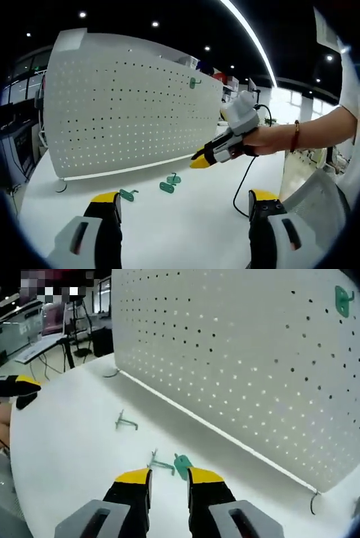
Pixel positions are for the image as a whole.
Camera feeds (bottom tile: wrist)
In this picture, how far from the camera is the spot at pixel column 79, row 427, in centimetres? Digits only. 24.3
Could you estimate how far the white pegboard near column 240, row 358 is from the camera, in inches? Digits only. 7.4
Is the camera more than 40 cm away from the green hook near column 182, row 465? no
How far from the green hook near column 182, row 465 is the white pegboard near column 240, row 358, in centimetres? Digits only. 18.8
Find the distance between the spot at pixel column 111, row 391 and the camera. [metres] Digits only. 0.348
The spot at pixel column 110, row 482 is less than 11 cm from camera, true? no
